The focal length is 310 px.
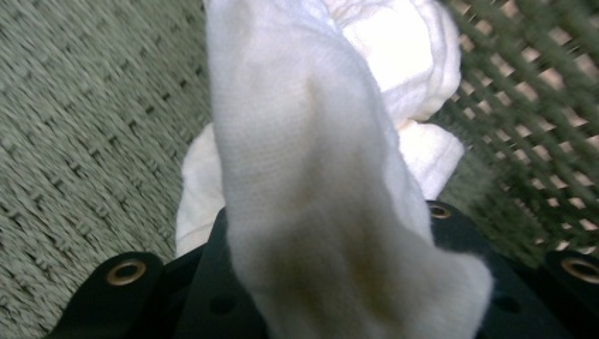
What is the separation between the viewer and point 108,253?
139mm

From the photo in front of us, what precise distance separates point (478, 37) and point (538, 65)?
0.076ft

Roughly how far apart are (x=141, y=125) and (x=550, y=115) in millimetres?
172

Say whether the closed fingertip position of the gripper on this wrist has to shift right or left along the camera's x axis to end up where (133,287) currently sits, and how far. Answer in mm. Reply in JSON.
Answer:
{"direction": "left", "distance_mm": 43}

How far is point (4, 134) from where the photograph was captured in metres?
0.138

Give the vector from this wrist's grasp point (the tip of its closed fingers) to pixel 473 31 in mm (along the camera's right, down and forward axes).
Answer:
(56, -54, 4)

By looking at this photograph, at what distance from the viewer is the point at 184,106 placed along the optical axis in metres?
0.149

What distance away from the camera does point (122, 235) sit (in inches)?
5.53

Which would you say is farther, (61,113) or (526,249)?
(526,249)

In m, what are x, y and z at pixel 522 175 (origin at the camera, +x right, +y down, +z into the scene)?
(0.109, 0.003, 0.149)

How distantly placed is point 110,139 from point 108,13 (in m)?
0.063

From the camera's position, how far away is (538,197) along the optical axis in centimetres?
15.0

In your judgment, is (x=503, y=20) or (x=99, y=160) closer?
(x=503, y=20)

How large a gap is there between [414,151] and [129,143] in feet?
0.428

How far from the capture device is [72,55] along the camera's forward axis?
146 millimetres

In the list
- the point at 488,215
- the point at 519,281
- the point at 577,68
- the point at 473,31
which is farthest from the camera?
the point at 488,215

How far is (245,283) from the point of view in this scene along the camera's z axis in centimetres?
6.2

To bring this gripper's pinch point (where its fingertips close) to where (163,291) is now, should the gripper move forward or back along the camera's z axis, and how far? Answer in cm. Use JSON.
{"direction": "back", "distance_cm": 4.7}

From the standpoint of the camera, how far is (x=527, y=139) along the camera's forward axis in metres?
0.131

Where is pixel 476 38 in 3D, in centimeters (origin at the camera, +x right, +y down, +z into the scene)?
(6.8, -5.0, 11.6)

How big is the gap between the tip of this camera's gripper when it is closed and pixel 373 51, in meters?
0.047

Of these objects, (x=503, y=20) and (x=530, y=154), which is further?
(x=530, y=154)

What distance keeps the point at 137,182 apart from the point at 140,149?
16 mm

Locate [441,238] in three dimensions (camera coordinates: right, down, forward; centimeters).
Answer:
(3.5, 1.7, 7.5)

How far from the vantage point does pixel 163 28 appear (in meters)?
0.151

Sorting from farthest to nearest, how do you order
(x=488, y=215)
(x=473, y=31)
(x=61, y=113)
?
(x=488, y=215), (x=61, y=113), (x=473, y=31)
